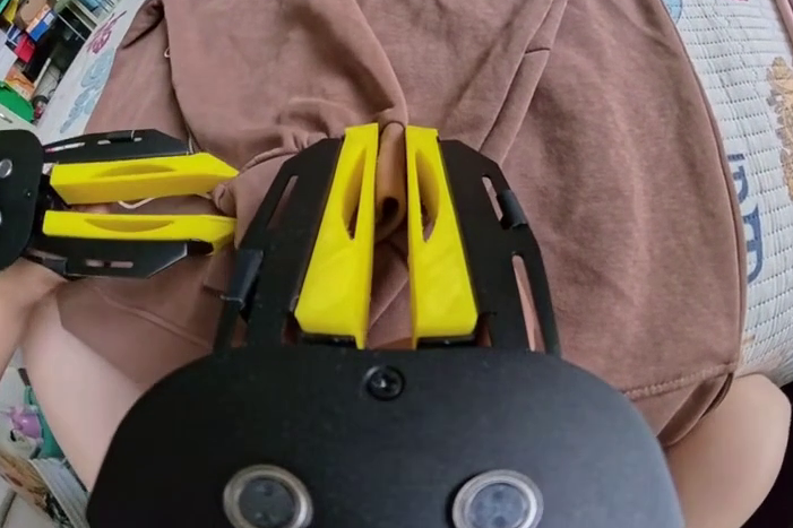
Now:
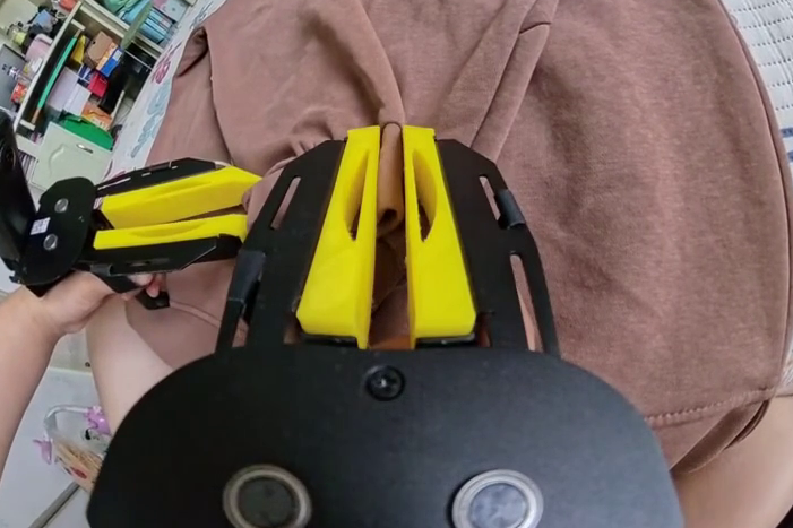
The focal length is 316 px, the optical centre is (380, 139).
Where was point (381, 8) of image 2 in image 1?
[375, 6]
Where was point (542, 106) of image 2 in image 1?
[537, 123]
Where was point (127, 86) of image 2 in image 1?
[53, 53]
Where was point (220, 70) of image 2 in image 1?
[179, 46]
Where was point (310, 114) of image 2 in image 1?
[297, 105]
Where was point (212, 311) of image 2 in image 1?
[165, 314]
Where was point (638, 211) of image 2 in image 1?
[620, 219]
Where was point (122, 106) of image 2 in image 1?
[47, 75]
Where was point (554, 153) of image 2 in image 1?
[548, 165]
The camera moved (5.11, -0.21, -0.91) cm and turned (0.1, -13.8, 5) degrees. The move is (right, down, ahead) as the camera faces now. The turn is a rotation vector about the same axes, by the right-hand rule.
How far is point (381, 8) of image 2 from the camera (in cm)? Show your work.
Same point in image 1: (375, 6)
Lens distortion: small
With the camera's turn undone = (375, 6) rotated by (-0.1, 13.8, -5) degrees = (440, 1)
Disparity in x = 440 - 381 = 59 px
Pixels from centre = 440 - 380 = 60 px
Depth = (focal length * move right - pixels from centre * move ahead) / disparity = (316 * 5.11 - 60 * (-0.91)) / 59 = (1614.76 - (-54.6)) / 59 = 1669.36 / 59 = 28.3 cm
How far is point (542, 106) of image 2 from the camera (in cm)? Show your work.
Same point in image 1: (537, 123)
Lens distortion: too large to triangulate
Depth ~ 17.3 cm
